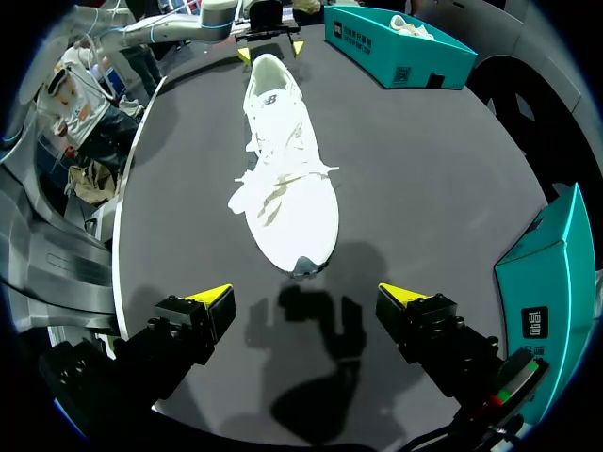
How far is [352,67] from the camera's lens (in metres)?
0.39

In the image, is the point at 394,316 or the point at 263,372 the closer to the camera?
the point at 394,316

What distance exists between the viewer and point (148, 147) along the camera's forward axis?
0.35 metres

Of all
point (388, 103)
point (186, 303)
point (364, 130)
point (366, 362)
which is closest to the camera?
point (186, 303)

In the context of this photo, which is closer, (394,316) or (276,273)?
(394,316)

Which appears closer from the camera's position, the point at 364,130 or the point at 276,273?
the point at 276,273

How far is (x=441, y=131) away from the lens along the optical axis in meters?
0.29

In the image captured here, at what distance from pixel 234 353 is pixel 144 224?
0.26m

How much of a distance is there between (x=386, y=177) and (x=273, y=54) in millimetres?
520

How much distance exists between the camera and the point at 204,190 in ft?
0.92

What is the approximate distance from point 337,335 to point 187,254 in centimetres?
22.5

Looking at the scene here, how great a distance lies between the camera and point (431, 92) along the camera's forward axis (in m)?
0.34

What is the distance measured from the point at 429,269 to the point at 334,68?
18.55 inches

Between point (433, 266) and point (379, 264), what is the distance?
0.253 ft

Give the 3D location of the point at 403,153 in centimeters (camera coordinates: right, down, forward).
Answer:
(15.3, -10.0, 27.6)

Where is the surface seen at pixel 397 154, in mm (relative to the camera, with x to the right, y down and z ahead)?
(140, -95, 276)

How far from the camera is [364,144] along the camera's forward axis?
0.29 meters

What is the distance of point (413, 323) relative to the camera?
0.211 ft

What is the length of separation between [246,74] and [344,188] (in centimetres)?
41.9

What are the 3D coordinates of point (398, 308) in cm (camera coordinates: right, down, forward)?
(4.3, 4.3, 7.9)

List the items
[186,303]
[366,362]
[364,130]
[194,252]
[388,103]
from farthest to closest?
[388,103] → [364,130] → [194,252] → [366,362] → [186,303]

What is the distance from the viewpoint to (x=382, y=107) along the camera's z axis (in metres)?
0.32

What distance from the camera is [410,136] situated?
11.38 inches
